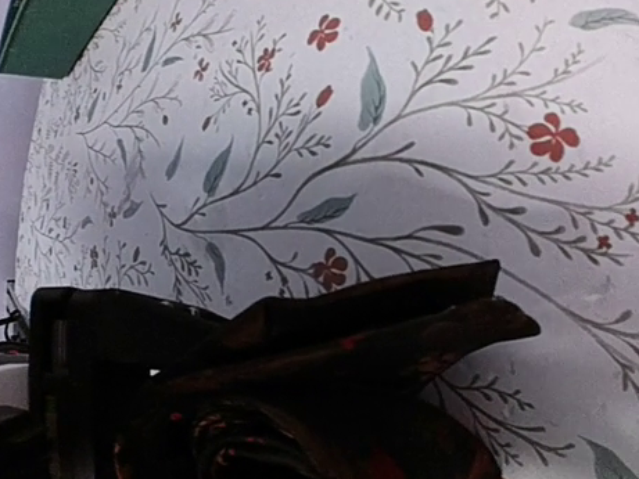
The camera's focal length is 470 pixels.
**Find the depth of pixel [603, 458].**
98 millimetres

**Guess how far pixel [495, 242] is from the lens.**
127 millimetres

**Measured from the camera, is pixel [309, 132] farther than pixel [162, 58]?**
no

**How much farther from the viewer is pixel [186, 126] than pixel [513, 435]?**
133 millimetres

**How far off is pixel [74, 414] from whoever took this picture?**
114 millimetres

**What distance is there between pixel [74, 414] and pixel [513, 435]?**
124 millimetres

